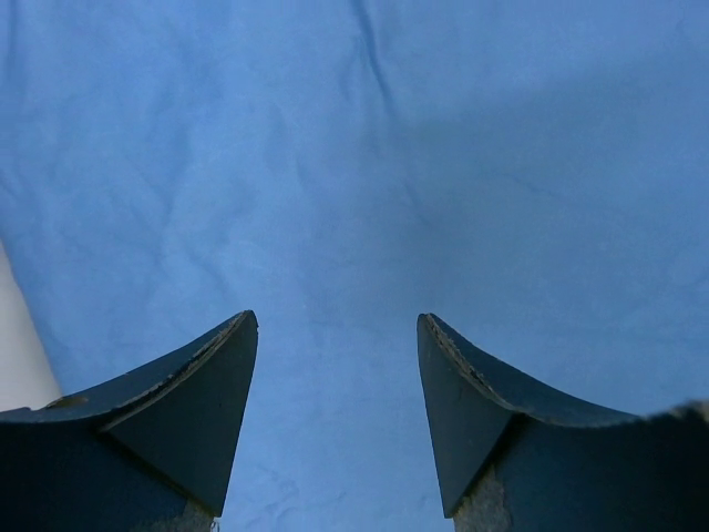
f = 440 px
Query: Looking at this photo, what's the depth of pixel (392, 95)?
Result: Seen from the camera, pixel (392, 95) lies at a depth of 10.6in.
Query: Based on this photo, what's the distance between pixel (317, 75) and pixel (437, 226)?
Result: The actual distance between pixel (317, 75) and pixel (437, 226) is close to 4.8in.
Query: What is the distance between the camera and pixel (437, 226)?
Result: The z-distance from the camera to pixel (437, 226) is 11.1in.
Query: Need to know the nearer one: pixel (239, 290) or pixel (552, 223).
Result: Of the two, pixel (239, 290) and pixel (552, 223), the one nearest the camera is pixel (552, 223).
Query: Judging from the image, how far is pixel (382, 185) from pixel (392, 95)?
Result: Measured in 3D, the distance from pixel (382, 185) to pixel (392, 95) is 2.2in.
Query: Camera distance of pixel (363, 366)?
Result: The camera sees pixel (363, 366) at a depth of 12.4in.
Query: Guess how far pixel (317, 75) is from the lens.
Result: The range from the camera to pixel (317, 75) is 10.8in.
